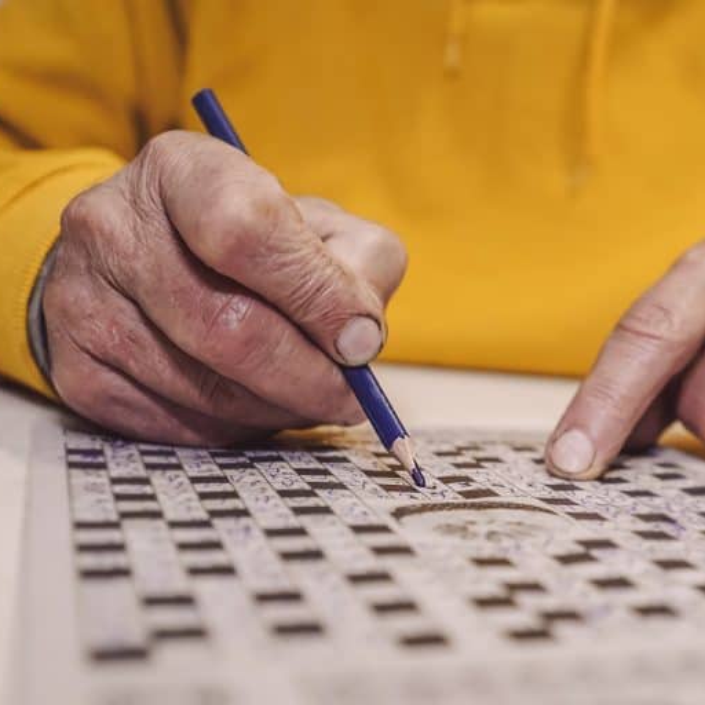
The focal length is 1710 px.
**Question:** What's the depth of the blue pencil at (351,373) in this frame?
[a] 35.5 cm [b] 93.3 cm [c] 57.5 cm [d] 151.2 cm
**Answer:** c

